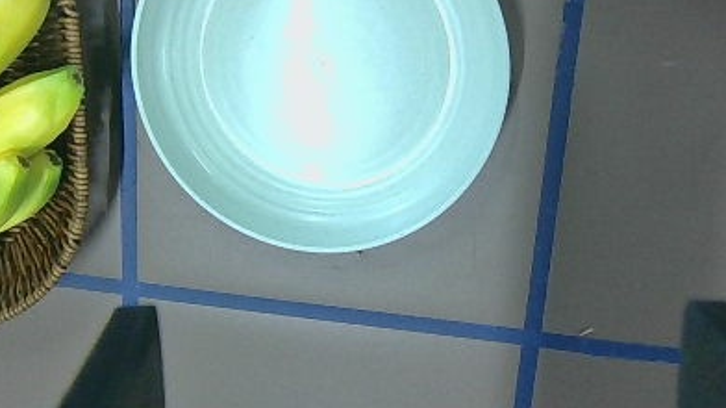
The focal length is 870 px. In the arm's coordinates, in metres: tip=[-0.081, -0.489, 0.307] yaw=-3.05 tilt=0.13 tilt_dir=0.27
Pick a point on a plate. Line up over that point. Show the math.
Plate: pixel (319, 39)
Going straight down, the gripper lands at: (466, 56)
Offset right in the image ≈ -0.077 m
Offset up in the image ≈ 0.008 m
Image right, in the arm's axes = (cos(yaw), sin(yaw)) = (cos(-3.05), sin(-3.05)) = (-0.996, -0.091)
Image up, in the arm's axes = (-sin(yaw), cos(yaw)) = (0.091, -0.996)
Move = offset right × image right + offset up × image up = -0.077 × (-0.996, -0.091) + 0.008 × (0.091, -0.996) = (0.077, -0.001) m
Target = tip + move = (-0.081, -0.489) + (0.077, -0.001) = (-0.004, -0.490) m
Distance to move = √(0.077² + (-0.001)²) = 0.077 m
Lined up to begin with (within 0.02 m)? 0.077 ≥ 0.02, so no
